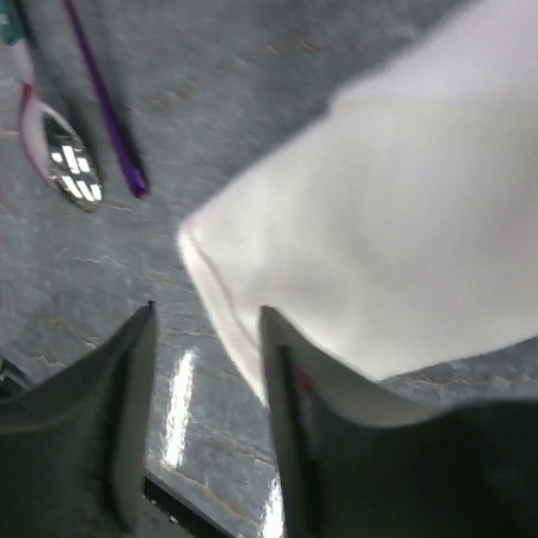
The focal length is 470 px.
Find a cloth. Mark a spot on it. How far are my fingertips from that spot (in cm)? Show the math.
Where the fingertips would meet: pixel (208, 317), depth ≈ 14.9 cm
Cloth: pixel (420, 232), depth ≈ 14.9 cm
Ahead = object depth - fingertip depth = 14.9 - 14.9 = 0.0 cm
Right of the fingertips ≈ 6.8 cm
Down from the fingertips ≈ -2.7 cm
Straight-line distance = sqrt(ahead^2 + right^2 + down^2) = sqrt(0.0^2 + 6.8^2 + (-2.7)^2) = 7.3 cm
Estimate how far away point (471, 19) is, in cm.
13.5
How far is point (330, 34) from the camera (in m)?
0.16
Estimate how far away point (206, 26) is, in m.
0.19
